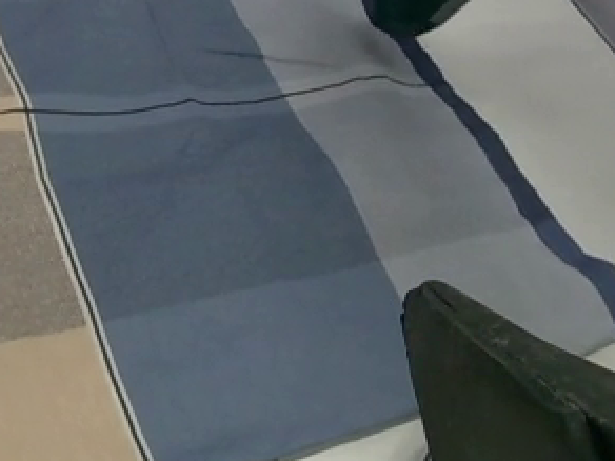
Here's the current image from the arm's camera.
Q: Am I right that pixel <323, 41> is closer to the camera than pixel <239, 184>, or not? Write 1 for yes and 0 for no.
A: 0
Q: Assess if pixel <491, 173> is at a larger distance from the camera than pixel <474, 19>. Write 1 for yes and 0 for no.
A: 0
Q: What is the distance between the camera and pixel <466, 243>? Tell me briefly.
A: Around 24.5 inches.
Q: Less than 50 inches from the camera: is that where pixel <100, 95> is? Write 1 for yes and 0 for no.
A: 1
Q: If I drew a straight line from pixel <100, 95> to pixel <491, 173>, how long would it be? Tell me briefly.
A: About 12.5 inches apart.
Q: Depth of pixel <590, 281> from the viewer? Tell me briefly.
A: About 25.2 inches from the camera.
